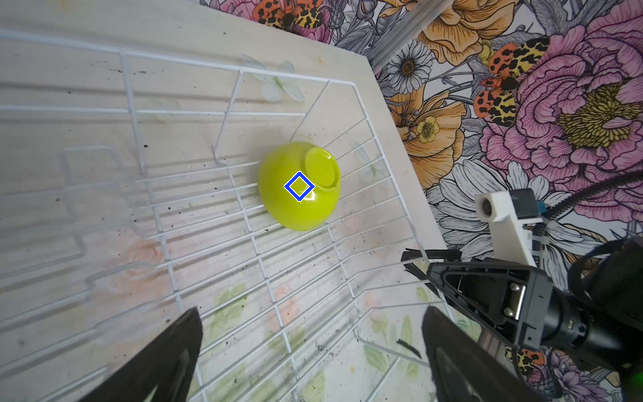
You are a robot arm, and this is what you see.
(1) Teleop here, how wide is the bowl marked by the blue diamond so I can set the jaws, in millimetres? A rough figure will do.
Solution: Roughly 99 mm.
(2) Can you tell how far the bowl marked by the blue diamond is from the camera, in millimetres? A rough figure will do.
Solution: Roughly 248 mm.
